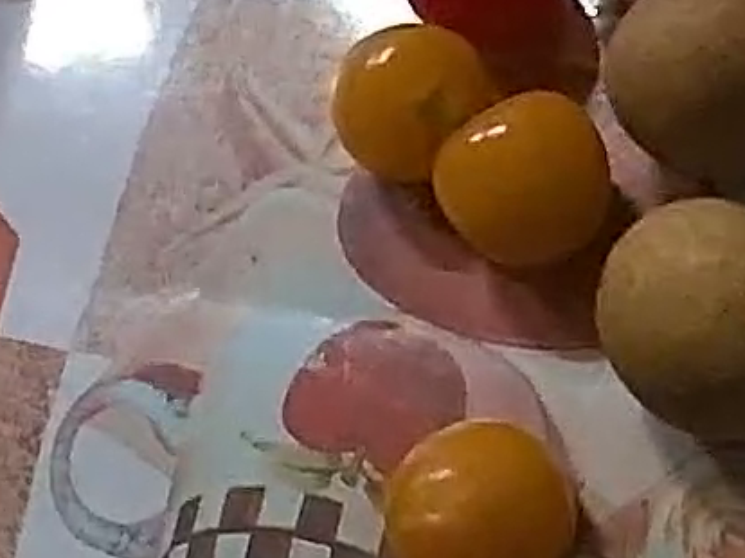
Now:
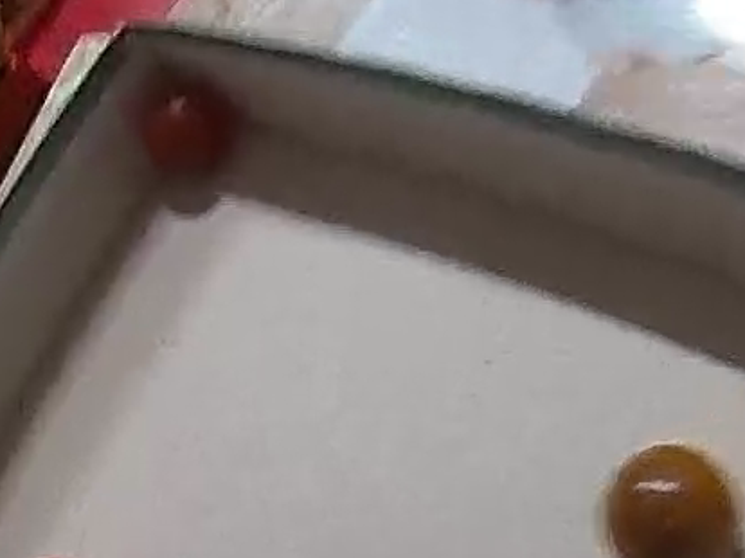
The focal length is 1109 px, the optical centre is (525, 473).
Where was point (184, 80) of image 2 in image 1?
out of view
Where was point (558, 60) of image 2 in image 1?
out of view
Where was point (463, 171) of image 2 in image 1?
out of view
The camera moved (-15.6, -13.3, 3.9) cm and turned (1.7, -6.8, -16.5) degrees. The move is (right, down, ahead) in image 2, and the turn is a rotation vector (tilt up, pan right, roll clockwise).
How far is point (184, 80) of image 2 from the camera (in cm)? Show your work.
In image 1: out of view, so can't triangulate
Estimated depth ≈ 23.4 cm
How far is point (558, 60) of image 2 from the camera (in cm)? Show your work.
In image 1: out of view, so can't triangulate
Estimated depth ≈ 22.8 cm
